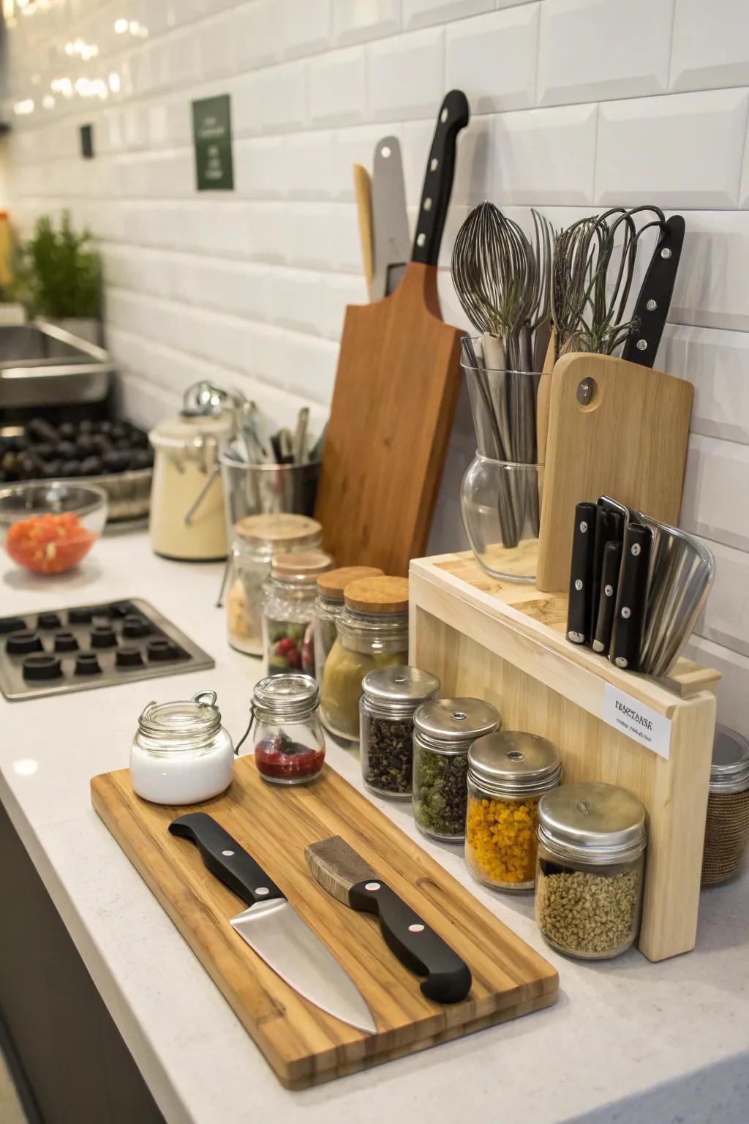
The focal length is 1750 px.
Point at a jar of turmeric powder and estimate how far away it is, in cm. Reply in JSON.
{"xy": [507, 806], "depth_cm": 124.8}
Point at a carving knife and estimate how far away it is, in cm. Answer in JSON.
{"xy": [275, 924], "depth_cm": 120.9}
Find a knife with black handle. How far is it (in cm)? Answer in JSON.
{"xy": [392, 918], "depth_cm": 119.5}
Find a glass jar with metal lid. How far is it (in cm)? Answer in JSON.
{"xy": [589, 870], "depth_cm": 118.3}
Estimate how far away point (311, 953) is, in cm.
117.8
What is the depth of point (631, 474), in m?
1.336
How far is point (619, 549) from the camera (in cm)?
119.1
